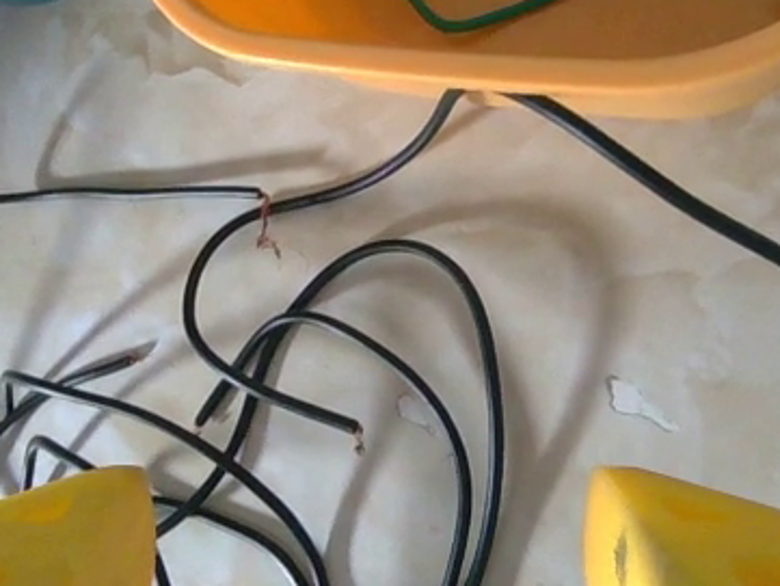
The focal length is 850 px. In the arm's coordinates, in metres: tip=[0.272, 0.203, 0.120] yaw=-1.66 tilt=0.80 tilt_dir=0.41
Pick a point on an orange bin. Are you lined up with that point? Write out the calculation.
Orange bin: at (688, 29)
Going straight down, the gripper lands at: (583, 449)
Error right in the image ≈ 0.030 m
Error up in the image ≈ 0.093 m
Image right, in the arm's axes = (cos(yaw), sin(yaw)) = (cos(-1.66), sin(-1.66)) = (-0.089, -0.996)
Image up, in the arm's axes = (-sin(yaw), cos(yaw)) = (0.996, -0.089)
Move = error right * image right + error up * image up = 0.030 * (-0.089, -0.996) + 0.093 * (0.996, -0.089) = (0.090, -0.038) m
Goal = tip + move = (0.272, 0.203) + (0.090, -0.038) = (0.362, 0.165) m
Length of the move = sqrt(0.090^2 + (-0.038)^2) = 0.098 m
Lined up (within 0.02 m)? 0.098 >= 0.02, so no
